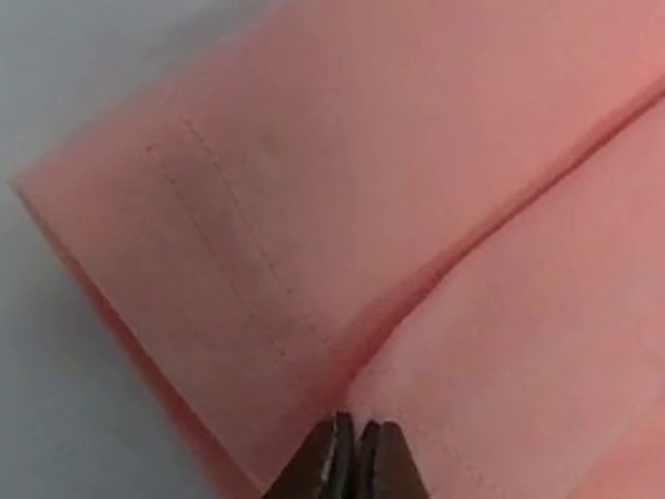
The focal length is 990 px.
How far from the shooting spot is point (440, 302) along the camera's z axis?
166 millimetres

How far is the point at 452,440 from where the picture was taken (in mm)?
168

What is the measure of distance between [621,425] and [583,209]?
0.043 m

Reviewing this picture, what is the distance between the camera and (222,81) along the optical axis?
0.497ft

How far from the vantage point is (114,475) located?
6.10 inches

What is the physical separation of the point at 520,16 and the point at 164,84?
2.37 inches

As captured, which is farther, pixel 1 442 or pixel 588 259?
pixel 588 259

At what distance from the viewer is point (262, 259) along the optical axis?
0.158 metres

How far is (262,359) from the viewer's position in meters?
0.161

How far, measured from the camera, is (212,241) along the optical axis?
0.509 ft

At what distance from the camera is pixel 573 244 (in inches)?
6.82

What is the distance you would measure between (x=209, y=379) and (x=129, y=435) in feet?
0.050

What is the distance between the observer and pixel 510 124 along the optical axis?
6.60 inches

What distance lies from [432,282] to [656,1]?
6.4 centimetres

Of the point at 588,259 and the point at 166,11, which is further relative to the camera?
the point at 588,259

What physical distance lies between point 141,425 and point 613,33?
10.4cm

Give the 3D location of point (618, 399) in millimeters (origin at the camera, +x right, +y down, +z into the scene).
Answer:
(54, 28, 181)

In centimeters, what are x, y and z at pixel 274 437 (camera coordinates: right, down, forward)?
(-0.9, 3.1, 16.3)

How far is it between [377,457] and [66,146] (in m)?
0.065

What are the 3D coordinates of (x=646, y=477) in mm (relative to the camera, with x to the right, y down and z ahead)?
(62, 45, 189)
